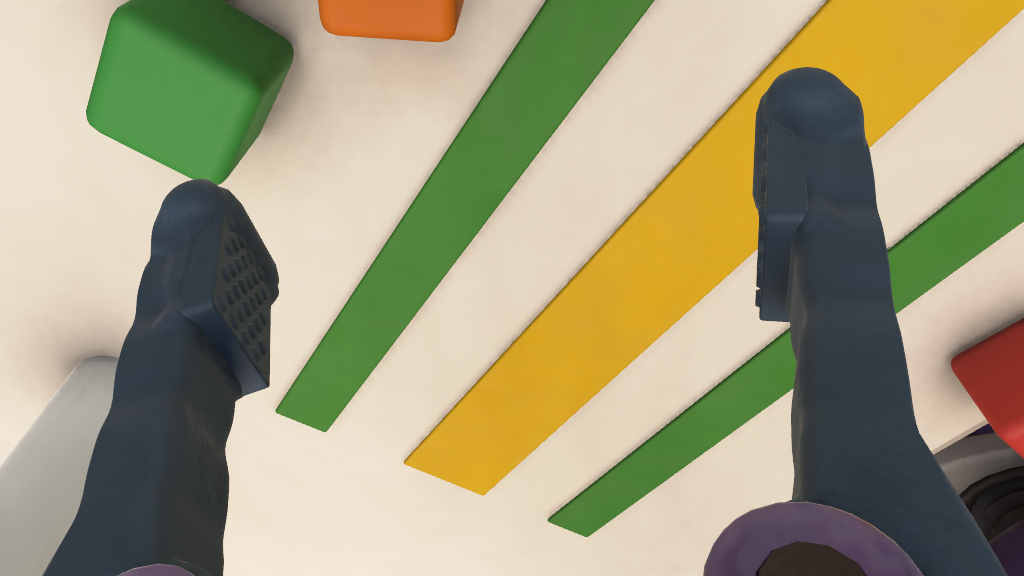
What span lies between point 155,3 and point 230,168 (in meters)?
0.052

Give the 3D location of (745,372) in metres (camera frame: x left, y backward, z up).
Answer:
(-0.115, -0.323, -0.042)

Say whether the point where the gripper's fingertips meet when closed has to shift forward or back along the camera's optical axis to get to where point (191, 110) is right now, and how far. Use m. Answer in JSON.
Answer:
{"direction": "forward", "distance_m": 0.066}

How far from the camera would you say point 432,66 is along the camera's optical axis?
235 millimetres

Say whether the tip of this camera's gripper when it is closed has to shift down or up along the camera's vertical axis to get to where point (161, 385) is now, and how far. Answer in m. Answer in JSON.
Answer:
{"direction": "down", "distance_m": 0.035}

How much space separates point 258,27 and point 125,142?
57 mm

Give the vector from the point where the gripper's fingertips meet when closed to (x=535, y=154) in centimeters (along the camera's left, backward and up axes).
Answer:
(-1.3, -11.8, 3.1)

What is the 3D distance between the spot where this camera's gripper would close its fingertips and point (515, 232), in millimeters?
144

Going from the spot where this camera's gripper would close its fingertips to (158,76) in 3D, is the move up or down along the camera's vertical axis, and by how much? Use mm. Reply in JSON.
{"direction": "up", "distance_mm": 42}

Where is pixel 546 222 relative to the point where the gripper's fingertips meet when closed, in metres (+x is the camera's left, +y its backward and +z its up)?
(-0.018, -0.141, 0.007)

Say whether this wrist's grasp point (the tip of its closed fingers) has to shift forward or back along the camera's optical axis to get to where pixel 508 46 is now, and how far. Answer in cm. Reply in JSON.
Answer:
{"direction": "forward", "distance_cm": 9.6}

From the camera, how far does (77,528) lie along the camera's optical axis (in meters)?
0.077

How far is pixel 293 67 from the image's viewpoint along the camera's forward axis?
23.6cm

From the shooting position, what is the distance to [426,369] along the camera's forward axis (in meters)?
0.331

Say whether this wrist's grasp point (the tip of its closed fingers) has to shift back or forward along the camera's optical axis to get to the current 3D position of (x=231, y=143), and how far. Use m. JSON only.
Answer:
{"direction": "forward", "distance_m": 0.074}

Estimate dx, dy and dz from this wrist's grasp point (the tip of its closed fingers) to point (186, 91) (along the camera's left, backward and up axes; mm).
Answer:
(94, -62, 38)

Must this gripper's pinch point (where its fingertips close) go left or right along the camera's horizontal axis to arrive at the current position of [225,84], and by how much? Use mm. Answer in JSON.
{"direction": "left", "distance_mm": 82}

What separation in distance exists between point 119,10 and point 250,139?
5.4 centimetres

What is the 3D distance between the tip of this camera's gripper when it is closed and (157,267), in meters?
0.065

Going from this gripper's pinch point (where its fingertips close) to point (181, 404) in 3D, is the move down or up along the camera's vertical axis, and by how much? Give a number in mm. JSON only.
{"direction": "down", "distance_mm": 37}
